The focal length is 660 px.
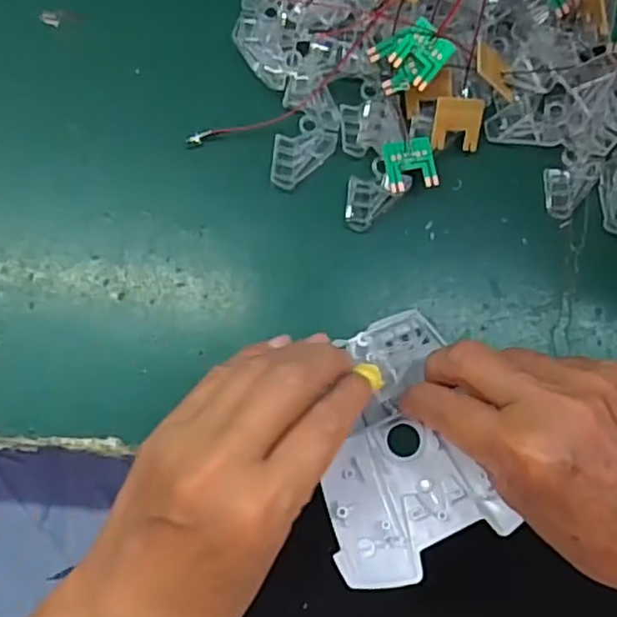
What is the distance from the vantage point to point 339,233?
336 millimetres

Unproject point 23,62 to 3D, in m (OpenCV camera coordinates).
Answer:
(-0.145, -0.126, 0.340)

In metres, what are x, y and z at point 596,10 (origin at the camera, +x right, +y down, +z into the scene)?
(0.142, -0.147, 0.317)

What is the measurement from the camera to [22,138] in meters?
0.334

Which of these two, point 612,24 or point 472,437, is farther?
point 612,24

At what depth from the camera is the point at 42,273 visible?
0.325m

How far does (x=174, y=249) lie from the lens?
33.0 cm

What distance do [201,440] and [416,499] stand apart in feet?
0.400

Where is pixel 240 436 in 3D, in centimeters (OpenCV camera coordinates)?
(-2.3, 4.4, 22.9)

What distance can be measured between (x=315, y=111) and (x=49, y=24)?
0.476ft

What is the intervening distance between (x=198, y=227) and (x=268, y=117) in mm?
67

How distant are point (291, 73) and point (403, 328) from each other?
14.0 cm

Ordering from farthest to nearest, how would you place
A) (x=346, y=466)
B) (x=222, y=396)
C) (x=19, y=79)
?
(x=19, y=79), (x=346, y=466), (x=222, y=396)

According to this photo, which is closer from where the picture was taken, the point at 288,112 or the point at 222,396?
the point at 222,396

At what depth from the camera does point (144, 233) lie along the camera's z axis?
33.1 cm

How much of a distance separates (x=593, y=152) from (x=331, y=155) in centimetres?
13.7

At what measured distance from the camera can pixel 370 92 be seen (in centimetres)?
33.8

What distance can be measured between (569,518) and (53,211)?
0.271m

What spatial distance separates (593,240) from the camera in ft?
1.106

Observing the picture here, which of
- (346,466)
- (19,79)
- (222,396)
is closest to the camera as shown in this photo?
(222,396)

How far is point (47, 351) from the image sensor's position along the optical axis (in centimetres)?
32.0

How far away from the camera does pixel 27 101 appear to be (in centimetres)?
33.7

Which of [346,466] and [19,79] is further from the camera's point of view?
[19,79]
